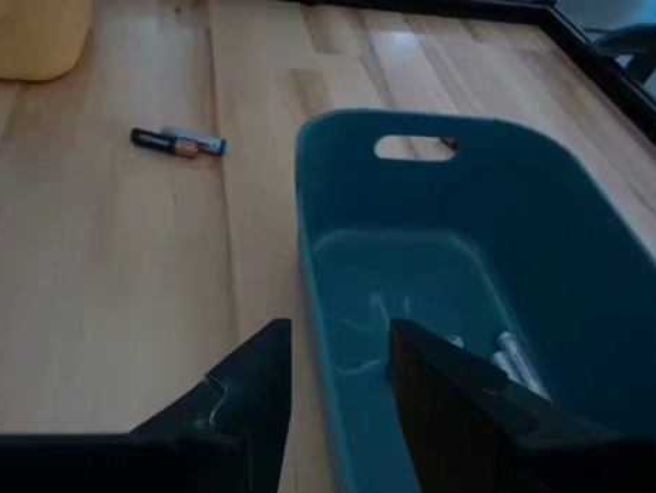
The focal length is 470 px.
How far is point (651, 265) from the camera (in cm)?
18.9
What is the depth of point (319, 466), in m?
0.20
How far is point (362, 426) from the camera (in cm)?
20.8
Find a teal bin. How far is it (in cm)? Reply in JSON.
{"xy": [574, 227], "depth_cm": 22.5}
